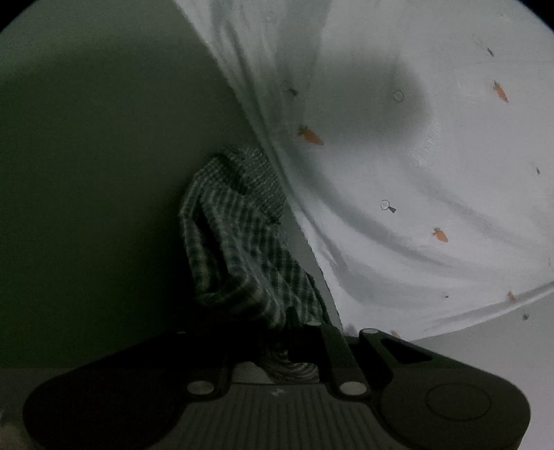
At which pixel can you see the white carrot-print sheet, and how far away, in centimetres?
(398, 166), 57.2 cm
